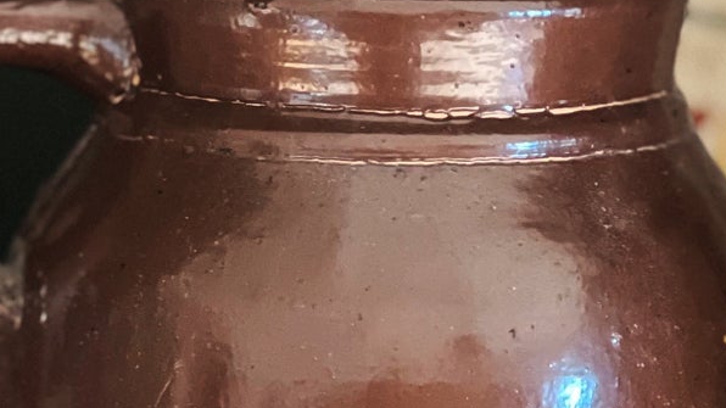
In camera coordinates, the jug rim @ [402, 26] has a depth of 68 centimeters.
